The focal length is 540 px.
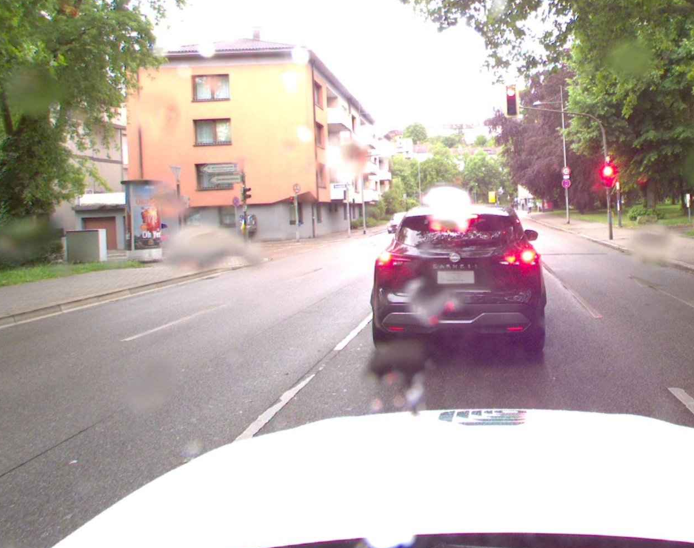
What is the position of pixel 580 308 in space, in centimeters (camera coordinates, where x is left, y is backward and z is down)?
(-351, -768, 55)

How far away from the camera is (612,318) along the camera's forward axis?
22.7 feet

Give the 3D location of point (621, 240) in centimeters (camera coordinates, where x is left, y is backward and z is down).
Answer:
(-1114, -2013, -124)

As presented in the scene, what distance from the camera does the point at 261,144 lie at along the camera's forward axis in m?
35.3

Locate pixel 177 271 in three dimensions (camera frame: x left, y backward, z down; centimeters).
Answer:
(458, -1710, -16)

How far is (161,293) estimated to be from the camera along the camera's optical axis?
13520 millimetres

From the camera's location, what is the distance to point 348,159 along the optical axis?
4195 cm

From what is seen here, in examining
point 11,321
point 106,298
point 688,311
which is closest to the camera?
point 688,311

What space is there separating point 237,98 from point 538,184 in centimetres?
3452

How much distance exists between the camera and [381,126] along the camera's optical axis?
6463cm

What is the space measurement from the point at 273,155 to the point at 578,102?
19209mm

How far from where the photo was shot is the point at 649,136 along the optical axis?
90.5 ft

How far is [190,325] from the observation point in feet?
29.1

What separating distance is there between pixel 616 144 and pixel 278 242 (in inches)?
886

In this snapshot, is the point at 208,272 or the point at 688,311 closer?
the point at 688,311

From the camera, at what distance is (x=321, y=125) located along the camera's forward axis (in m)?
38.9

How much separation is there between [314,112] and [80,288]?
82.0 feet

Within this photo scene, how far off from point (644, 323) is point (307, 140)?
30288 millimetres

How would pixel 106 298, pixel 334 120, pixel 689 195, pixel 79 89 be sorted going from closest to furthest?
pixel 106 298 → pixel 79 89 → pixel 689 195 → pixel 334 120

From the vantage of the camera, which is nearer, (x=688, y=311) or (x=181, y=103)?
(x=688, y=311)

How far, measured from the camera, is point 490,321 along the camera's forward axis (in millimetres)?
5133

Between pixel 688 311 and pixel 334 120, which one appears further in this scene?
pixel 334 120

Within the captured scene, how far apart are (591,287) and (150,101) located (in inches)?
1313
